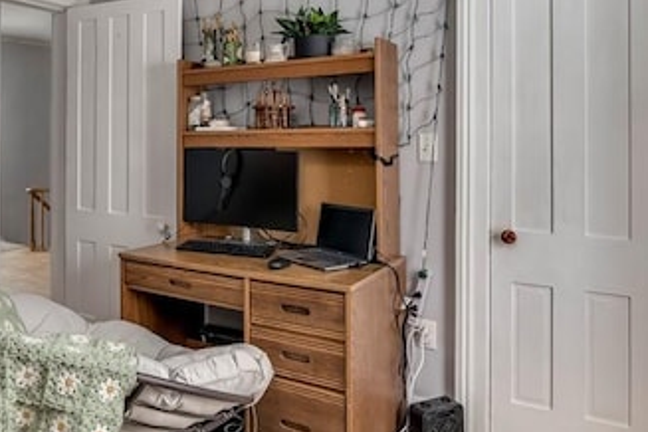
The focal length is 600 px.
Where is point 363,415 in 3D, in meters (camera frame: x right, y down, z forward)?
(0.11, 0.66, 2.20)

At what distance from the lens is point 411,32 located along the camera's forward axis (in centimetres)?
255

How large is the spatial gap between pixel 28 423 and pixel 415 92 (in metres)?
1.87

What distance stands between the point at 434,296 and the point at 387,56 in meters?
0.99

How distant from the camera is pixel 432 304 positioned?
2646 mm

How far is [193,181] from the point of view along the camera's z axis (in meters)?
2.74

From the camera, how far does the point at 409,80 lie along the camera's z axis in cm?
256

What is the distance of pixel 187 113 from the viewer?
9.21 feet

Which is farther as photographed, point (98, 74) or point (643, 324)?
point (98, 74)

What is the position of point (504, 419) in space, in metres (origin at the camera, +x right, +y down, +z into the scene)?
(0.66, 0.76, 2.61)

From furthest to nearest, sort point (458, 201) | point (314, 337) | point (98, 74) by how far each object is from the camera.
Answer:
point (98, 74) → point (458, 201) → point (314, 337)

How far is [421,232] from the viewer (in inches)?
103

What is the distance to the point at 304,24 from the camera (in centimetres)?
250

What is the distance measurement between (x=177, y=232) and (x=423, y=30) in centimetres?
145

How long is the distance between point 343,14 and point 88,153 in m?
1.59

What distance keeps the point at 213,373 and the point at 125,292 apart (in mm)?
978

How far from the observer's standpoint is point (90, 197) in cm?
318

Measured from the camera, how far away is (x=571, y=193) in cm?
239

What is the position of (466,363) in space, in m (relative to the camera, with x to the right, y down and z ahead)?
(0.53, 0.56, 2.60)

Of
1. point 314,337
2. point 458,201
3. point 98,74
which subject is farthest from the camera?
point 98,74

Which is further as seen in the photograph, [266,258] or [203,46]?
[203,46]

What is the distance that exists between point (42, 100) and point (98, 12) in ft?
14.3
